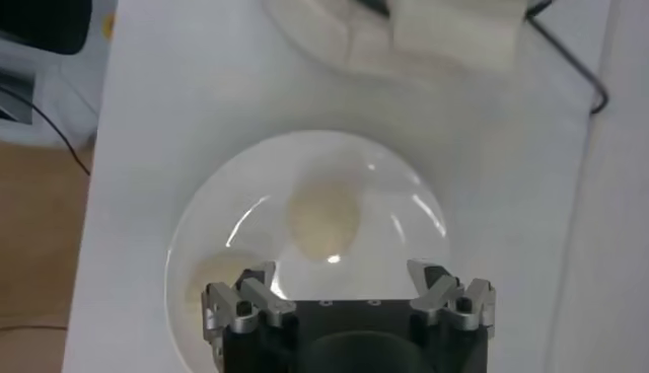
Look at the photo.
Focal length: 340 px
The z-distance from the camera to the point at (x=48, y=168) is 36.3 inches.
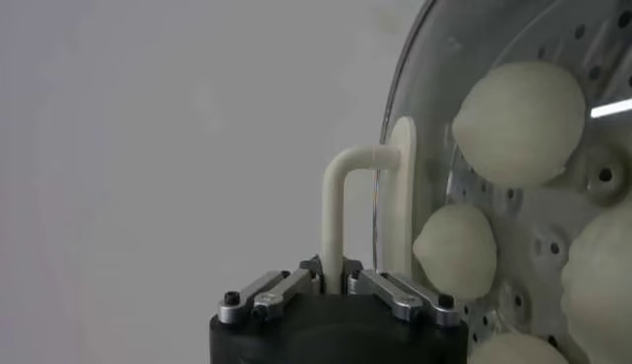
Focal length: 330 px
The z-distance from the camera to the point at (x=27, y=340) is 19.8 inches.
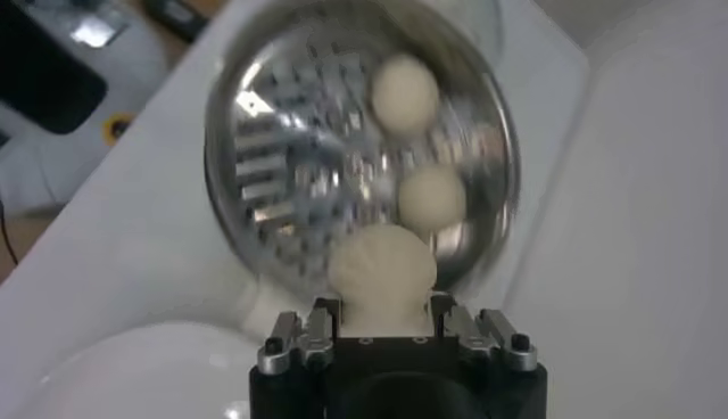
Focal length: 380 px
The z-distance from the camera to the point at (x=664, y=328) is 18.8 inches.
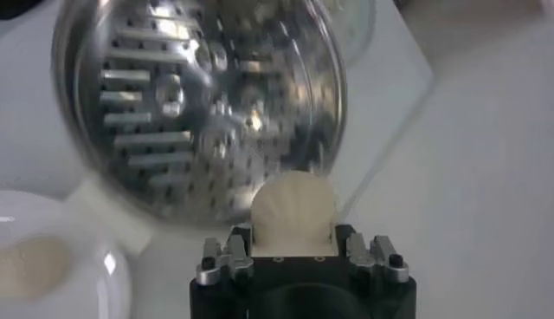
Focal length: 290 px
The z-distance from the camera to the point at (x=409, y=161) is 24.9 inches.
